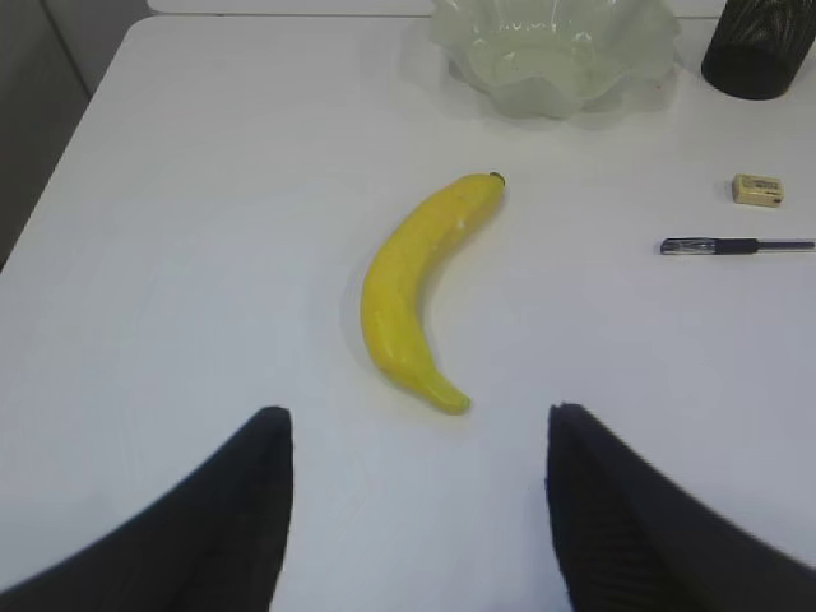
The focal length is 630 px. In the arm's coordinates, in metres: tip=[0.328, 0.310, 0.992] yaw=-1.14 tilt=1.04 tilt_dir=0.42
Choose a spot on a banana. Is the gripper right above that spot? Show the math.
Banana: at (415, 291)
Where the gripper would land: below the picture
Gap right in the picture ≈ 0.007 m
Gap up in the picture ≈ 0.195 m
Picture right, in the arm's axes = (cos(yaw), sin(yaw)) = (cos(-1.14), sin(-1.14)) = (0.418, -0.909)
Picture up, in the arm's axes = (-sin(yaw), cos(yaw)) = (0.909, 0.418)
Move = gap right × picture right + gap up × picture up = 0.007 × (0.418, -0.909) + 0.195 × (0.909, 0.418) = (0.180, 0.075) m
New position = tip + move = (0.328, 0.310) + (0.180, 0.075) = (0.508, 0.385) m
Distance to move = √(0.180² + 0.075²) = 0.195 m
Lined up (within 0.02 m)? 0.195 ≥ 0.02, so no
